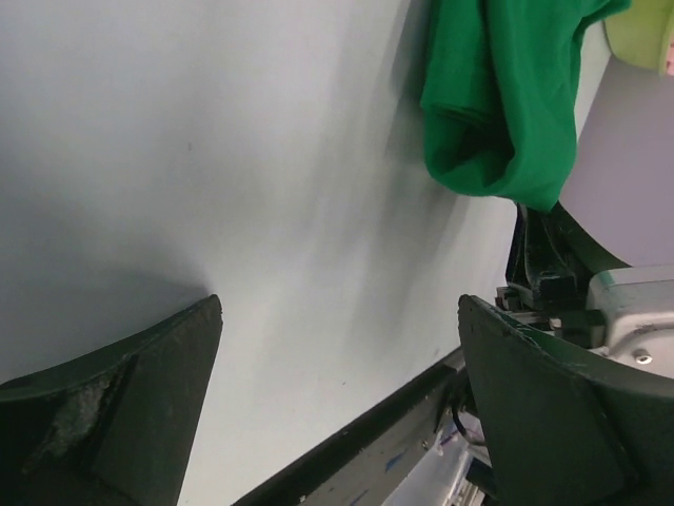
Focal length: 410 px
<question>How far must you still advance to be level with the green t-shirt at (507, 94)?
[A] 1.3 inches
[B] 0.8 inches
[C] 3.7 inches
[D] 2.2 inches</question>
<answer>[C] 3.7 inches</answer>
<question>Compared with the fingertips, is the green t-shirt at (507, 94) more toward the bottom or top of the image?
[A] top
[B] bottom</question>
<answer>[A] top</answer>
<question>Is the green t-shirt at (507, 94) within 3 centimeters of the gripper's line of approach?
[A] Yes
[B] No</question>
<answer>[B] No</answer>
